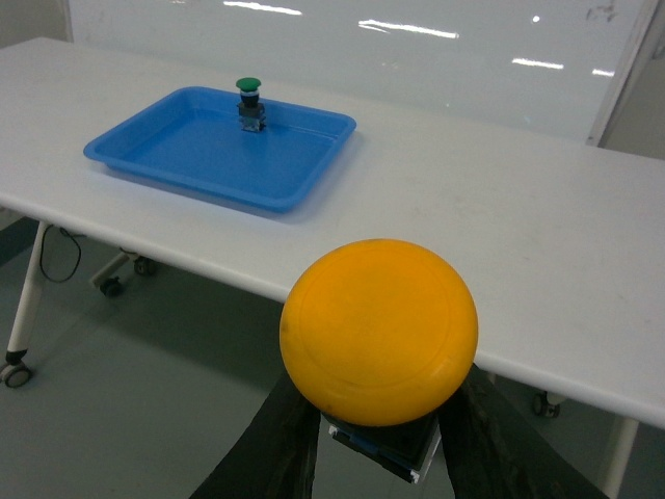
Query: What's the depth of the spot at pixel (539, 478) in this frame?
Result: 0.062 meters or so.
Query: Estimate the true distance between the spot at pixel (422, 443) and the spot at pixel (288, 419).
Result: My estimate is 0.032 meters.
Query: Are the camera and the spot at pixel (379, 437) separated by more than 0.054 meters? Yes or no?
Result: Yes.
Query: Camera-to-spot at pixel (388, 390) range?
Result: 0.067 meters from the camera.
Query: Can you estimate how far the spot at pixel (379, 186) is from the spot at pixel (539, 478)?
Result: roughly 0.509 meters
Query: how far past the spot at pixel (288, 419) is the spot at pixel (379, 186), depth-wise
Result: About 0.483 meters further away.
